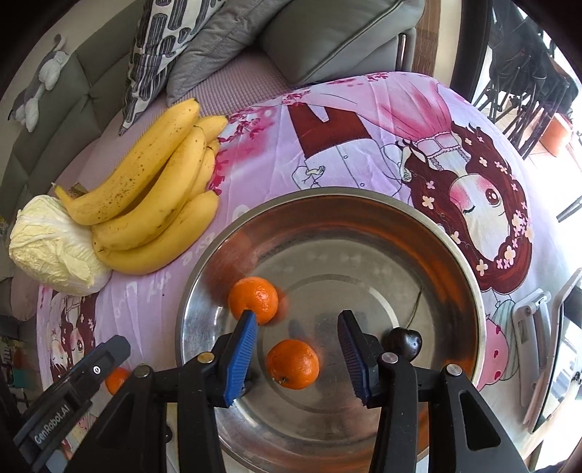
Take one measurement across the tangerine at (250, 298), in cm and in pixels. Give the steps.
Physical size ≈ 3.7 cm
Endpoints: (228, 294), (278, 304)
Size in the image = √((278 − 228)² + (304 − 294)²) = 51 px
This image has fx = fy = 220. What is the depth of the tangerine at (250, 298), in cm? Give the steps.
Depth = focal length × physical size / size in the image = 220 × 3.7 / 51 = 16.0 cm
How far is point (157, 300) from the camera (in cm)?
20.1
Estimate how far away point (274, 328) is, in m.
0.171
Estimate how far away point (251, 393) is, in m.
0.156
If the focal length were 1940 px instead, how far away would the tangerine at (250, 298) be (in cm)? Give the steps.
Depth = focal length × physical size / size in the image = 1940 × 3.7 / 51 = 140.7 cm
